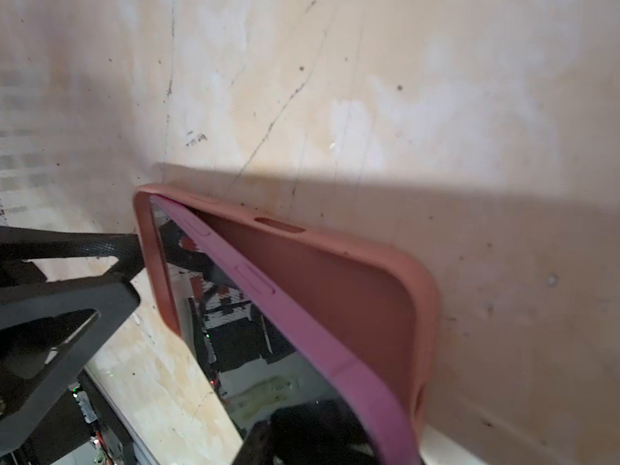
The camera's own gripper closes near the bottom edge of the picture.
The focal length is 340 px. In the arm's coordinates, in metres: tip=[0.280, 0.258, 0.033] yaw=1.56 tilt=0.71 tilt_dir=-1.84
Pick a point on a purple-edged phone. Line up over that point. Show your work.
Purple-edged phone: pixel (284, 376)
Where the gripper would land: (323, 448)
Gap right in the picture ≈ -0.005 m
Gap up in the picture ≈ 0.024 m
Picture right, in the arm's axes = (cos(yaw), sin(yaw)) = (cos(1.56), sin(1.56)) = (0.011, 1.000)
Picture up, in the arm's axes = (-sin(yaw), cos(yaw)) = (-1.000, 0.011)
Move = gap right × picture right + gap up × picture up = -0.005 × (0.011, 1.000) + 0.024 × (-1.000, 0.011) = (-0.024, -0.005) m
New position = tip + move = (0.280, 0.258) + (-0.024, -0.005) = (0.256, 0.253) m
Distance to move = √((-0.024)² + (-0.005)²) = 0.025 m
Already lined up (within 0.02 m)? 0.025 ≥ 0.02, so no
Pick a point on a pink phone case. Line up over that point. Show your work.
Pink phone case: pixel (386, 411)
Where the gripper would land: (323, 448)
Gap right in the picture ≈ 0.024 m
Gap up in the picture ≈ 0.032 m
Picture right, in the arm's axes = (cos(yaw), sin(yaw)) = (cos(1.56), sin(1.56)) = (0.011, 1.000)
Picture up, in the arm's axes = (-sin(yaw), cos(yaw)) = (-1.000, 0.011)
Move = gap right × picture right + gap up × picture up = 0.024 × (0.011, 1.000) + 0.032 × (-1.000, 0.011) = (-0.032, 0.024) m
New position = tip + move = (0.280, 0.258) + (-0.032, 0.024) = (0.248, 0.282) m
Distance to move = √((-0.032)² + 0.024²) = 0.040 m
Already lined up (within 0.02 m)? 0.040 ≥ 0.02, so no
